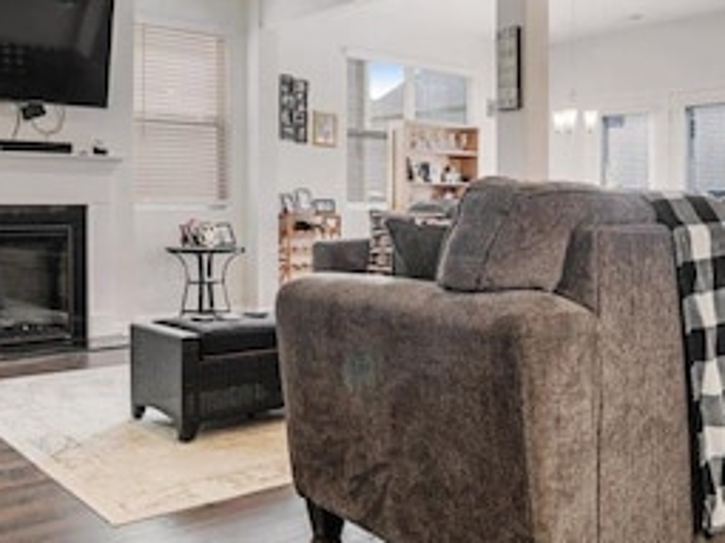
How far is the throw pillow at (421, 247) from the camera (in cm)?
219.3
